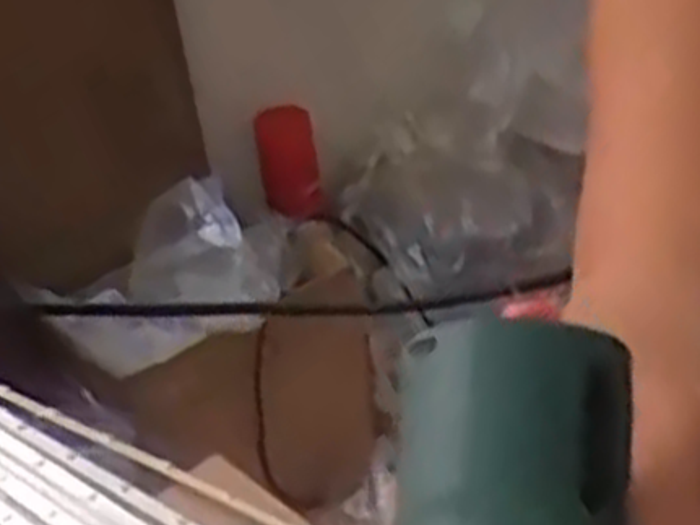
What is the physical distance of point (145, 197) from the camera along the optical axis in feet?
4.377

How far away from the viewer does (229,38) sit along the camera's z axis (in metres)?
1.209

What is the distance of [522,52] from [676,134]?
94.9 centimetres

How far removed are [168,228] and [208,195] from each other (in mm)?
47

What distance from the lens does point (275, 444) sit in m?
1.253

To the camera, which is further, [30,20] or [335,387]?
[335,387]

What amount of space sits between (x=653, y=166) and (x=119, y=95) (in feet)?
3.097

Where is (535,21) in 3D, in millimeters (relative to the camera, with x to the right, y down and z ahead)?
(191, -248, 1322)

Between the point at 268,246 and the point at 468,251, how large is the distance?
0.210 m

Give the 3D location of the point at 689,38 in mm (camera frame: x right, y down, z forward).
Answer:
(96, -63, 365)

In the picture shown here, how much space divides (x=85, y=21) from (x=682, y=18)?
856 mm

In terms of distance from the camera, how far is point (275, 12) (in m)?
1.248

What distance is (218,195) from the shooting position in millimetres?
1134

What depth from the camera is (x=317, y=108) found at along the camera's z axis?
1327 mm

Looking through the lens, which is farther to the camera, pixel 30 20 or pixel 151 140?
pixel 151 140

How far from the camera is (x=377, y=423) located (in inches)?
53.02

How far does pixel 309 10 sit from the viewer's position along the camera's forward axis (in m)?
1.280

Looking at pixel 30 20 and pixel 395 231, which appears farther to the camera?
pixel 395 231

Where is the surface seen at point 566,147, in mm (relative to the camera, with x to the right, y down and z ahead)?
(224, -120, 1331)

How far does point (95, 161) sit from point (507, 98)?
16.31 inches

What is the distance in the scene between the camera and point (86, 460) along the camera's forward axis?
0.396m
